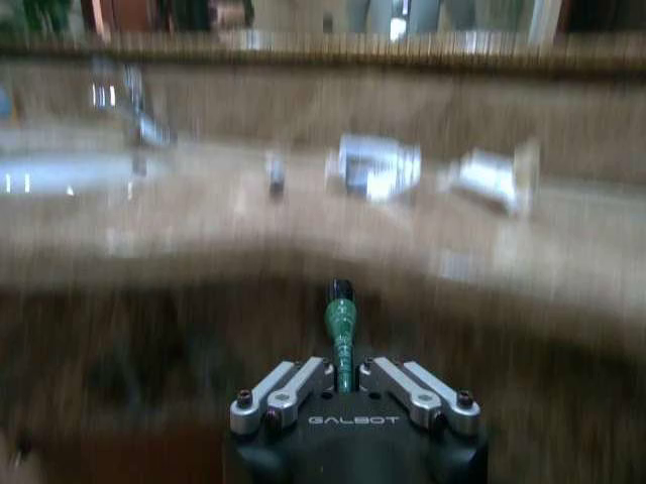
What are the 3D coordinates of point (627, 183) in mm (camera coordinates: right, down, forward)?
(509, -84, 550)

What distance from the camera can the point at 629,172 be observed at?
0.546 meters

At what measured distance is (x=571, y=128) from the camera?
0.560 meters

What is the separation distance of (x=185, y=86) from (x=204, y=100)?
0.057 m

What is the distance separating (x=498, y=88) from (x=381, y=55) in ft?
0.709

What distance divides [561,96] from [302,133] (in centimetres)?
48.6

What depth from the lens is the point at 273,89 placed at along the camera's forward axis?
2.398ft

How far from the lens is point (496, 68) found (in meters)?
0.573

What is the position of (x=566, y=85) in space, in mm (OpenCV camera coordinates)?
(406, -207, 548)

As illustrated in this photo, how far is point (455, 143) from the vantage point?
0.628 meters

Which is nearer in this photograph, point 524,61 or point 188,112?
point 524,61

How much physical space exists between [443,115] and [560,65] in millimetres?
188

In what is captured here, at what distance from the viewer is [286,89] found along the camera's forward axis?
2.365ft

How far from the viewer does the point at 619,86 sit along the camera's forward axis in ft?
1.723

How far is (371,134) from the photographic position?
2.223ft

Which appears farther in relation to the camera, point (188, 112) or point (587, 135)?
point (188, 112)

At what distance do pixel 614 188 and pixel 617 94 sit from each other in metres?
0.115

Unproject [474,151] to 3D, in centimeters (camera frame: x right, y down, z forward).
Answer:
(28.2, -13.8, 61.8)

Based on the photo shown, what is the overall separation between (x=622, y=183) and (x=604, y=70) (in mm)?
146

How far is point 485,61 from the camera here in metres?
0.572
